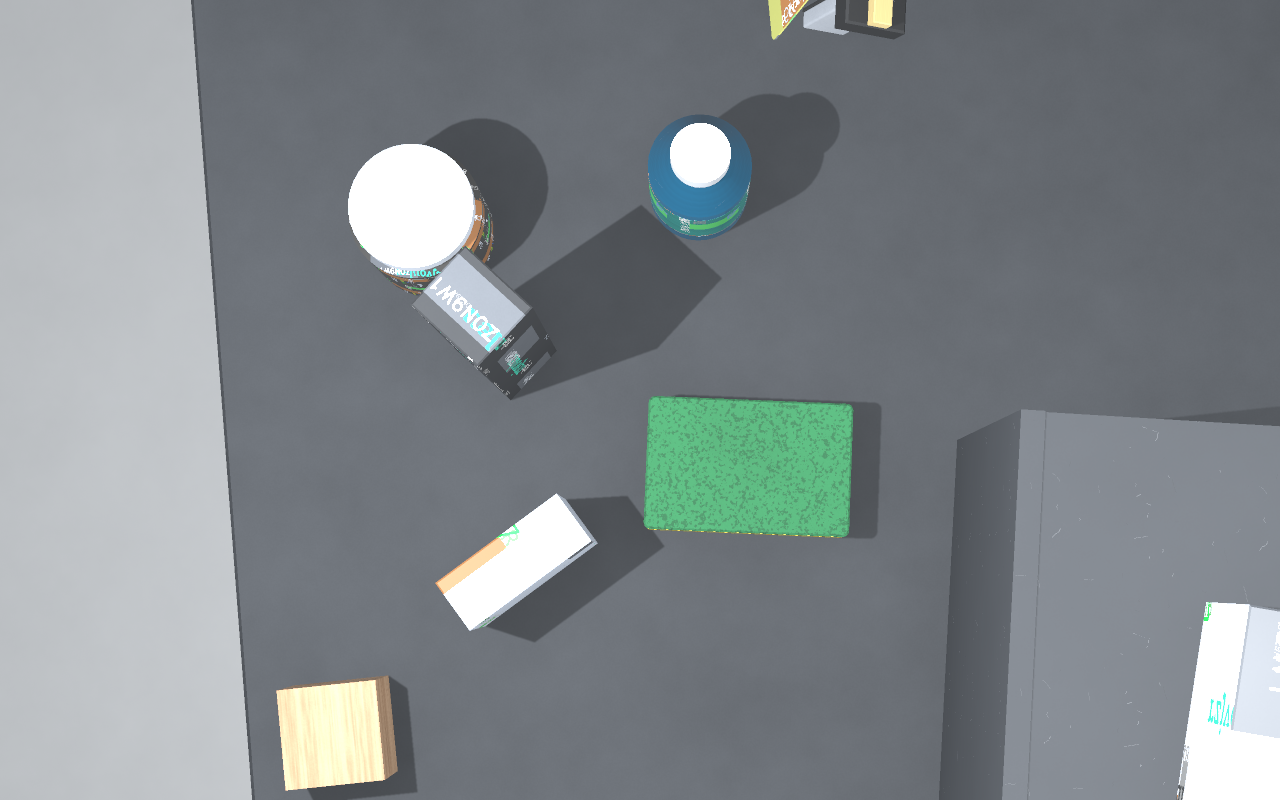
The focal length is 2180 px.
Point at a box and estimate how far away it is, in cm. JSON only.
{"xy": [486, 322], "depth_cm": 98.6}
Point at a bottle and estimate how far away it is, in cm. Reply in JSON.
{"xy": [699, 176], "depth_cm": 107.5}
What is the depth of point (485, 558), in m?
1.085
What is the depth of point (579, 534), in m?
1.085
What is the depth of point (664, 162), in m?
1.096
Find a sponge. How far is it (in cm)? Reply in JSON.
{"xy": [748, 466], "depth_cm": 114.3}
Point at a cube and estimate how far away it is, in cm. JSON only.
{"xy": [337, 732], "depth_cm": 111.6}
